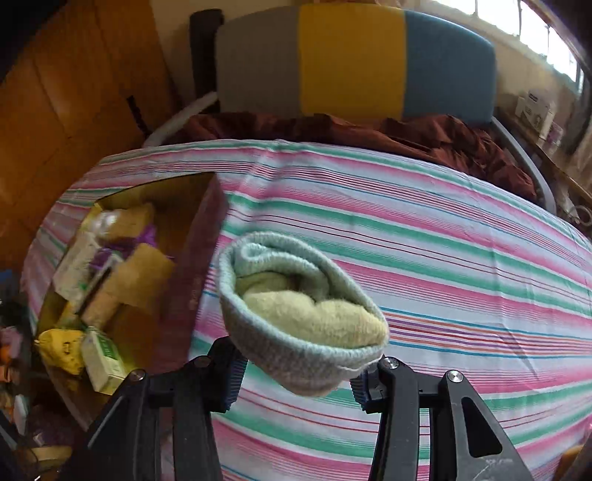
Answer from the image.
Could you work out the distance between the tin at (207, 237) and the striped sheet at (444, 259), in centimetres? My estimate is 26.2 cm.
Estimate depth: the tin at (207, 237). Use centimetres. The depth is 22.8 cm.
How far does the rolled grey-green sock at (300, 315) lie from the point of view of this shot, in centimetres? Looks like 5.8 cm.
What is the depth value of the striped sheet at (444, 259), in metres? Looks like 0.216 m.
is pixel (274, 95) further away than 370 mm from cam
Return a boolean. true
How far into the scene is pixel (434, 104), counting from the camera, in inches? 21.7 in or so.
